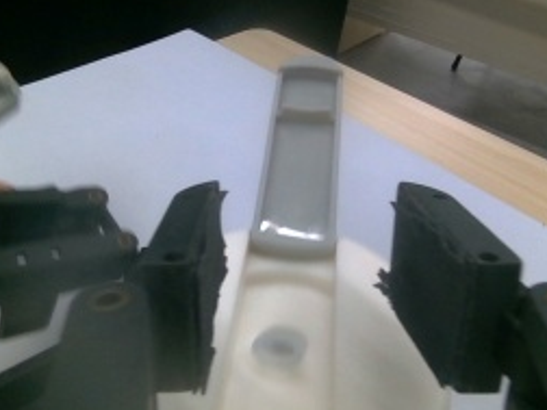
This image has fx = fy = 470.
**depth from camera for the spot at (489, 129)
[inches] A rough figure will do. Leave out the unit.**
61

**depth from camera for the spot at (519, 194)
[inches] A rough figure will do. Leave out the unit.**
14

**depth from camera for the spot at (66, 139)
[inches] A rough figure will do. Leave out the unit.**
14

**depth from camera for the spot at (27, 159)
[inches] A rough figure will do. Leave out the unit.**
13

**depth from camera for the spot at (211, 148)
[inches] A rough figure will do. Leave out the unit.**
14

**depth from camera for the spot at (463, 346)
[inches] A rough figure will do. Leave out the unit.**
3

